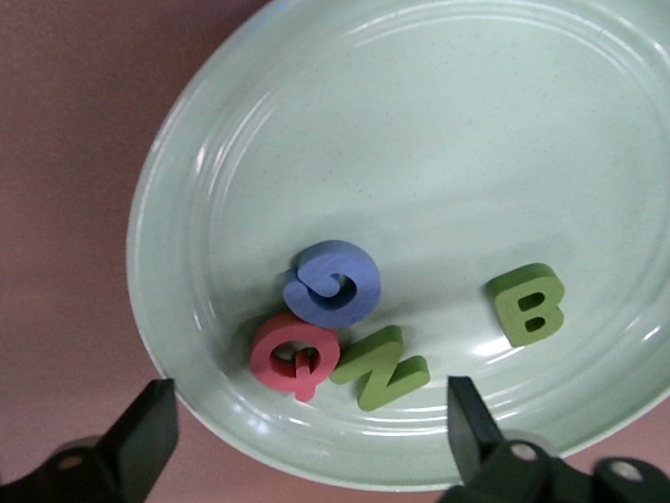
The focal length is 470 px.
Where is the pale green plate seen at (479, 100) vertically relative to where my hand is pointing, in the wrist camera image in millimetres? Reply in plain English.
Nudge it 96 mm up.

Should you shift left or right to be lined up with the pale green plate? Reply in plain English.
My answer: right.

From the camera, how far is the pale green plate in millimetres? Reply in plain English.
Estimated at 138 mm.

